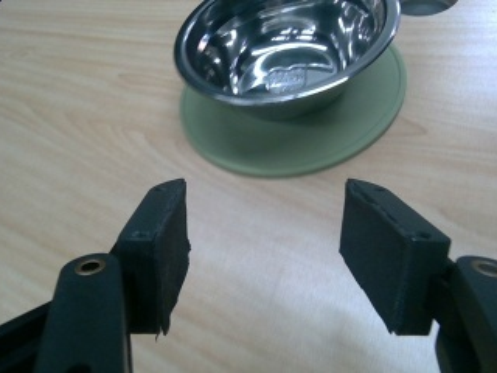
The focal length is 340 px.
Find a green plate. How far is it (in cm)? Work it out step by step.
Pixel: (255, 146)
Edges: (189, 142), (402, 98)
Span in pixels = sqrt((402 - 189)^2 + (142 - 98)^2) = 217 px
Physical span ≈ 14.2 cm
Distance = focal length * physical span / span in pixels = 340 * 14.2 / 217 = 22.2 cm
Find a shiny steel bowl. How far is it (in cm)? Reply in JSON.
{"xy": [269, 53], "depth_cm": 25.4}
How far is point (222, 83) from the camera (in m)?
0.238
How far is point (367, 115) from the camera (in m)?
0.210
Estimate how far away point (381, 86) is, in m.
0.219
